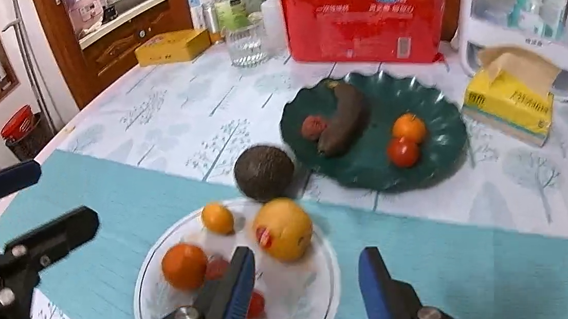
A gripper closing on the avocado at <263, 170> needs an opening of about 0.06m.
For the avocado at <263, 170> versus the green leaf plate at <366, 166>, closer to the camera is the avocado.
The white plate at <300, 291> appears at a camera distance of 0.26m.
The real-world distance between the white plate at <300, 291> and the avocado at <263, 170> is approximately 0.12m.
